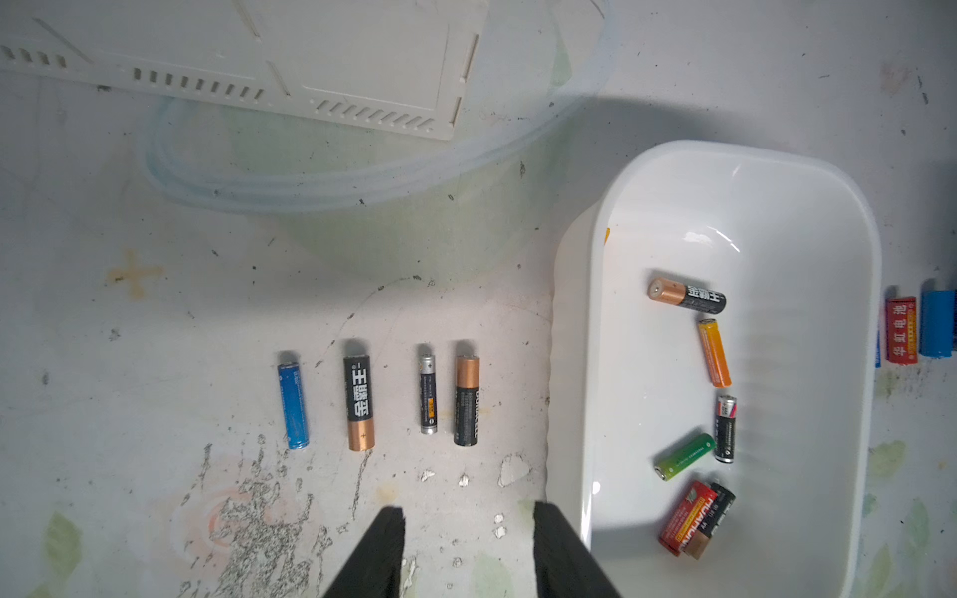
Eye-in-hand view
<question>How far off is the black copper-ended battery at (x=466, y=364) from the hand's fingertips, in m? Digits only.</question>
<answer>0.099</answer>
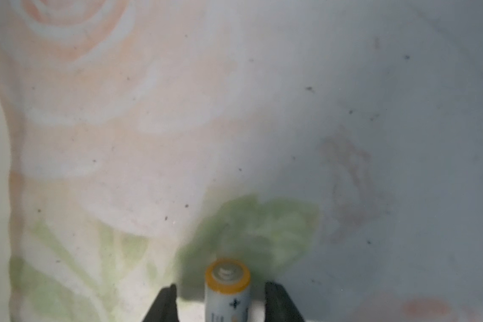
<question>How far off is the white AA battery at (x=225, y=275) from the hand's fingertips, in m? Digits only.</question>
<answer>0.011</answer>
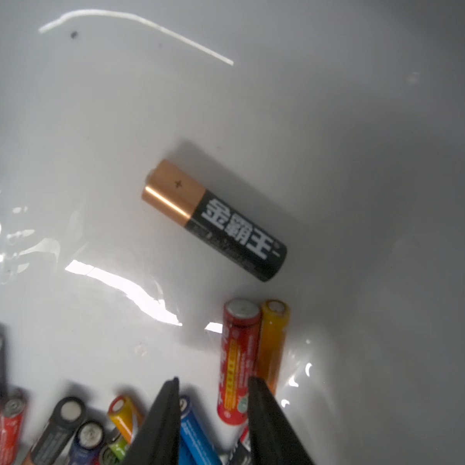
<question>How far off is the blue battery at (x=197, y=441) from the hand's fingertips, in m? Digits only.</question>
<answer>0.047</answer>
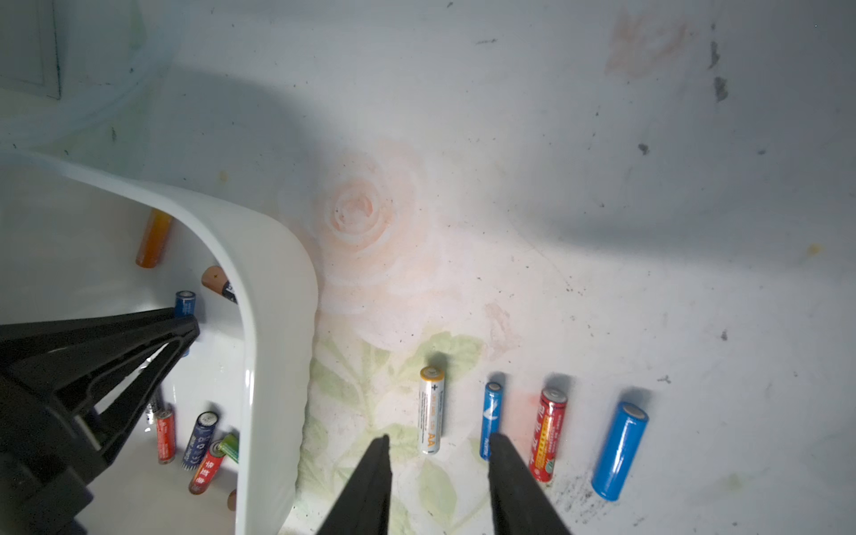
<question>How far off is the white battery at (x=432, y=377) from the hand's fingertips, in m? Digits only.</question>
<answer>0.077</answer>
